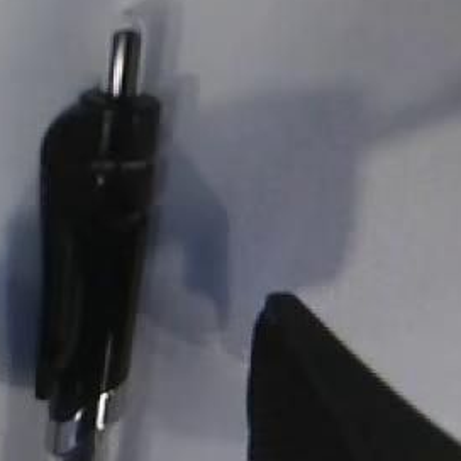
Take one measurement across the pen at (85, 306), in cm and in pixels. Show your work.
Actual size ≈ 1.3 cm
Edges: (43, 303), (136, 310)
Apparent size = √((136 − 43)² + (310 − 303)²) = 93 px
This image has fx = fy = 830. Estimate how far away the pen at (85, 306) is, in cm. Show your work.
Distance from the camera = focal length × actual size / apparent size = 830 × 1.3 / 93 = 11.6 cm
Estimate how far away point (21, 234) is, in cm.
12.3
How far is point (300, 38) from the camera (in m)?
0.12
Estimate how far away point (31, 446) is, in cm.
13.3
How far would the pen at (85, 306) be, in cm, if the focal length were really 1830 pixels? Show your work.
Distance from the camera = focal length × actual size / apparent size = 1830 × 1.3 / 93 = 25.6 cm
